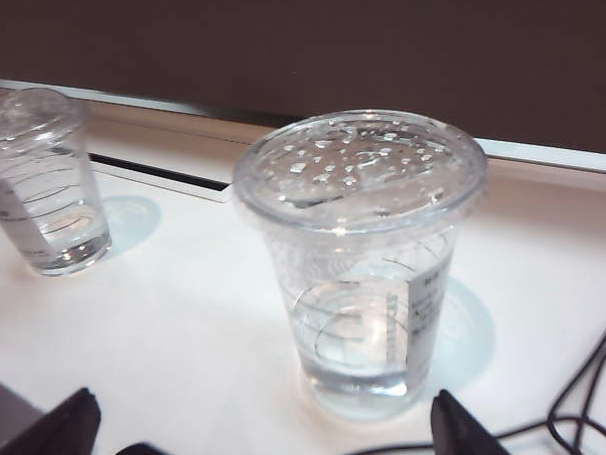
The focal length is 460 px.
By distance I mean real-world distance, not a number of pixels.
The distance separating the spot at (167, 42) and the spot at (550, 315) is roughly 47.3 cm.
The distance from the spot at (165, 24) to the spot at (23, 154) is 29.3 cm.
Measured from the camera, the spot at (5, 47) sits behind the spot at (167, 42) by 17.4 cm.
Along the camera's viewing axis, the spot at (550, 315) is 25.9 cm out.
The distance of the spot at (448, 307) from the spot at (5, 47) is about 75.5 cm.
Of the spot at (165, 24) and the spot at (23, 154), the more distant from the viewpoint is the spot at (165, 24).
